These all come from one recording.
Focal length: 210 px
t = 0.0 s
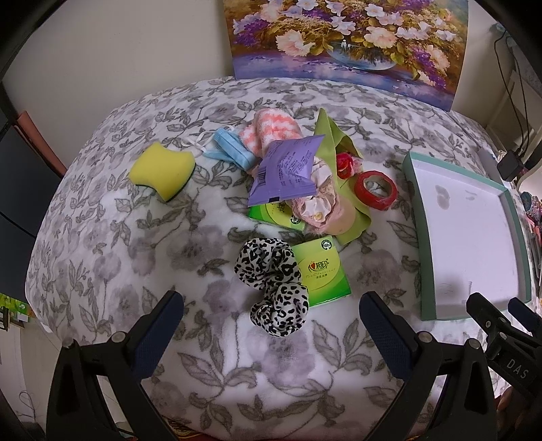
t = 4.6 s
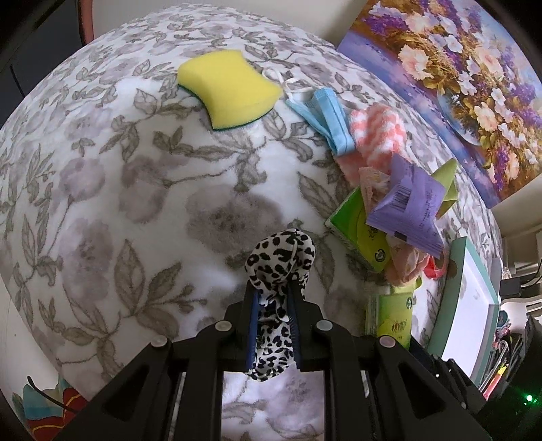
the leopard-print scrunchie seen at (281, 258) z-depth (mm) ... 112
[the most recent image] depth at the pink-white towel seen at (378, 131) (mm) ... 169
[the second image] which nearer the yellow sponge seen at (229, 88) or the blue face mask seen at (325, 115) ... yellow sponge
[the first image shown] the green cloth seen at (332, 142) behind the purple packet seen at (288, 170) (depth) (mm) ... 32
